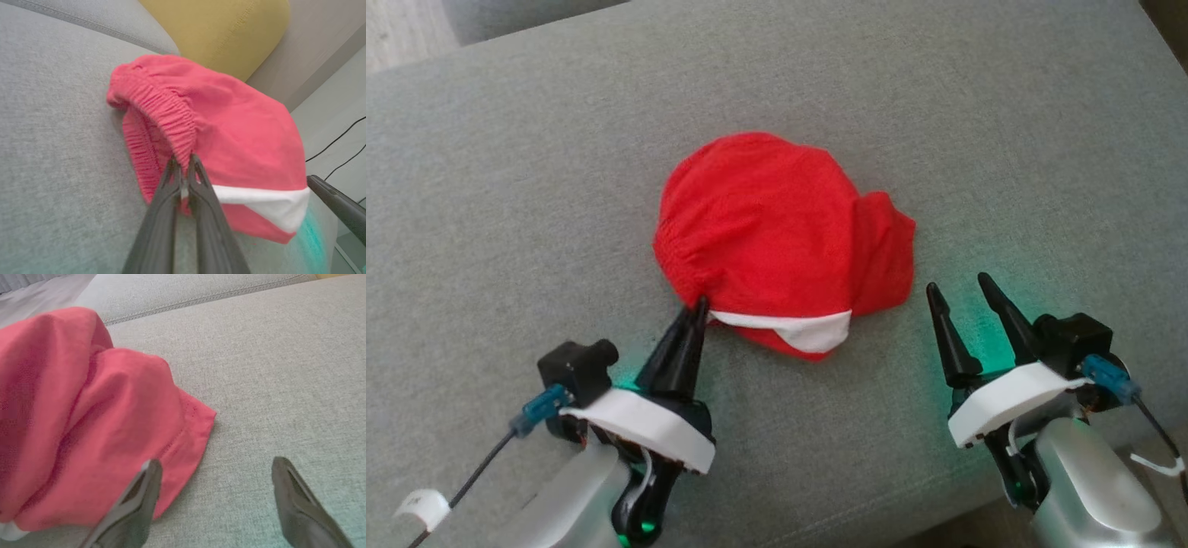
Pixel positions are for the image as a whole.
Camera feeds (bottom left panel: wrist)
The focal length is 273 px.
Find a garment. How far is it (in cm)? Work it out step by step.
Position in the image: (24, 406)
Edges: (1, 329), (54, 526)
Apparent span = √((54 − 1)² + (526 − 329)²) = 204 px
True span ≈ 9.7 cm
Depth = focal length × true span / apparent span = 273 × 9.7 / 204 = 13.0 cm
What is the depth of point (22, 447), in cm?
11.8
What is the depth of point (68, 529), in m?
0.141
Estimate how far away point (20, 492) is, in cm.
11.8
